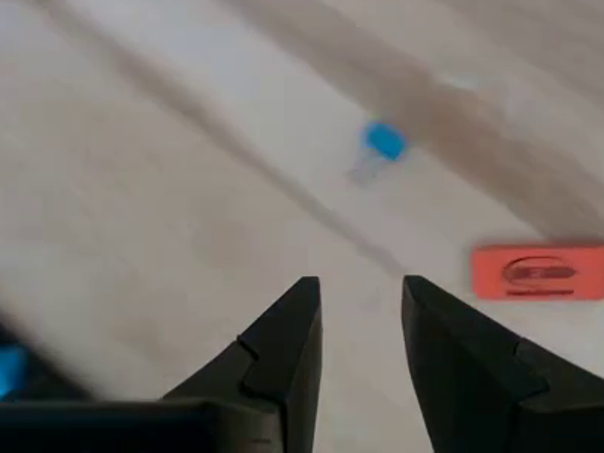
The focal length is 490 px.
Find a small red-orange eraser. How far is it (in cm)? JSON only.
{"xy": [521, 272], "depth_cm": 18.1}
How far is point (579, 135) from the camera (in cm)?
17.5
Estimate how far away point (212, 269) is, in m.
0.223
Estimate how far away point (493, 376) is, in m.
0.062
